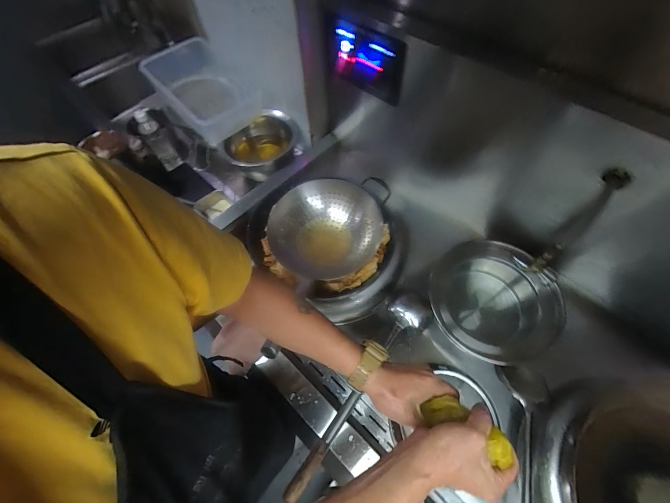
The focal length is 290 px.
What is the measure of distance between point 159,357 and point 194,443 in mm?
107

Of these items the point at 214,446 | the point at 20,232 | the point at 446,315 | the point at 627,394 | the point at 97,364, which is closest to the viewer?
the point at 20,232

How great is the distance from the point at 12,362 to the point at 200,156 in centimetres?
108.4

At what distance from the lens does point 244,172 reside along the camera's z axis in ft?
3.306

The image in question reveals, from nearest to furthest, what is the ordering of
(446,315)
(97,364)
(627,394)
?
(97,364), (627,394), (446,315)

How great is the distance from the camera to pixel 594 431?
0.596m

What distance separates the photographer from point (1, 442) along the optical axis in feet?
0.516

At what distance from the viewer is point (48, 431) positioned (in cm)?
17.8

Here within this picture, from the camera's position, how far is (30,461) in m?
0.170

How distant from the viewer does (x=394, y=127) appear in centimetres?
108.7

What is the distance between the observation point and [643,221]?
64.8 cm

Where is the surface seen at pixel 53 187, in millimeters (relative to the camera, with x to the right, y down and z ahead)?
(-181, -41, 189)

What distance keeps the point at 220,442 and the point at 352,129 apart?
997 millimetres

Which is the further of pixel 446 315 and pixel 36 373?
pixel 446 315

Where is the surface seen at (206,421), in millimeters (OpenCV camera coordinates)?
(-133, 177, 305)

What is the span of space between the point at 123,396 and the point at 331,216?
69.5cm

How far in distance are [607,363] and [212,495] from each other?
3.814 feet

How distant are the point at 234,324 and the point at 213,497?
1.328 feet

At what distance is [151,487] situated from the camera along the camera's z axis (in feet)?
0.835

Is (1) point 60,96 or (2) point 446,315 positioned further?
(1) point 60,96

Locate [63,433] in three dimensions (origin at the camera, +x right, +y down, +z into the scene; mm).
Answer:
(-172, 115, 186)

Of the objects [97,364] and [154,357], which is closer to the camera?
[97,364]

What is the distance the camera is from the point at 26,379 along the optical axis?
169 millimetres
